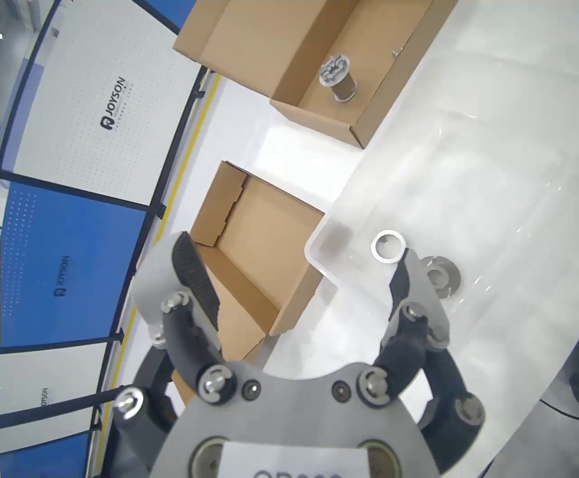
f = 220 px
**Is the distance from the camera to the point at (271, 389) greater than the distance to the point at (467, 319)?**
No.

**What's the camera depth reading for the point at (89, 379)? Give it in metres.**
1.90 meters or so.

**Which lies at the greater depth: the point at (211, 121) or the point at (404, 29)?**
The point at (211, 121) is further away.

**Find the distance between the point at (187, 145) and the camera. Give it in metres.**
Maybe 1.61 meters.

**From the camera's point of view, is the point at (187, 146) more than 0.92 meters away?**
Yes.

